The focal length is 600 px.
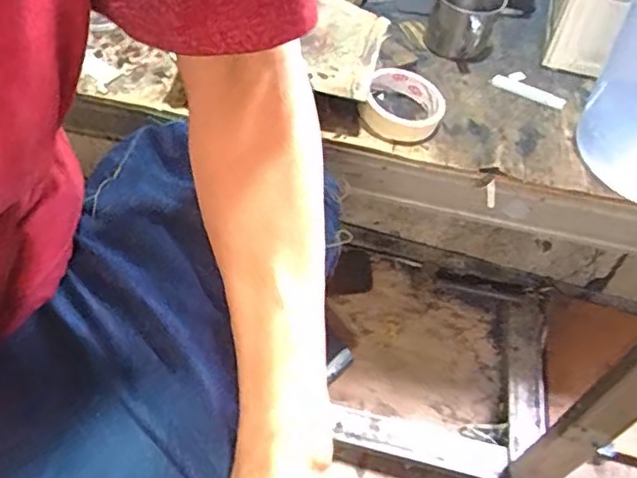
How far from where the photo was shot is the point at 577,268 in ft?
4.788

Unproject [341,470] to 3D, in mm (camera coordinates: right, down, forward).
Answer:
(42, 464, 1250)

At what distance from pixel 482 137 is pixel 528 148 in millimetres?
48

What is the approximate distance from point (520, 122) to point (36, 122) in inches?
21.61

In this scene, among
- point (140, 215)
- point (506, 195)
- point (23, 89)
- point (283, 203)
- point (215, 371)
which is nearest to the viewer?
point (23, 89)

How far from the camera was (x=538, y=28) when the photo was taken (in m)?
0.780

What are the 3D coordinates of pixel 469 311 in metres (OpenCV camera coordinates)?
(0.352, 0.169, 1.467)

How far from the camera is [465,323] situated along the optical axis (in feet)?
4.760

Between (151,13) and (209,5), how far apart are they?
0.095 ft

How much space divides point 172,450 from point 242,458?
0.053 m

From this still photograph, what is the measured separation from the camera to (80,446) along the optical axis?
0.374 metres

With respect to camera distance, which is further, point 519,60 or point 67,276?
point 519,60

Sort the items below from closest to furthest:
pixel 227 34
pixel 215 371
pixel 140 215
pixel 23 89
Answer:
pixel 23 89, pixel 227 34, pixel 215 371, pixel 140 215

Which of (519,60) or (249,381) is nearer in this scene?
(249,381)

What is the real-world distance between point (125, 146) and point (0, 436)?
250 millimetres

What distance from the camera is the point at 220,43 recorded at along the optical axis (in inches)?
12.00

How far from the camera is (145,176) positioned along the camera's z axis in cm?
49.1

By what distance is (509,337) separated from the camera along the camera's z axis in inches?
55.91

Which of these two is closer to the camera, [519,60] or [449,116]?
[449,116]

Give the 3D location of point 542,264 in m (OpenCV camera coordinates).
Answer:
(0.526, 0.055, 1.475)

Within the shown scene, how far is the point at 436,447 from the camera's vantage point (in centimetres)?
127.8

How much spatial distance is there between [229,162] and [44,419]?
0.208 metres

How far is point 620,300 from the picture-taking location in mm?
1485
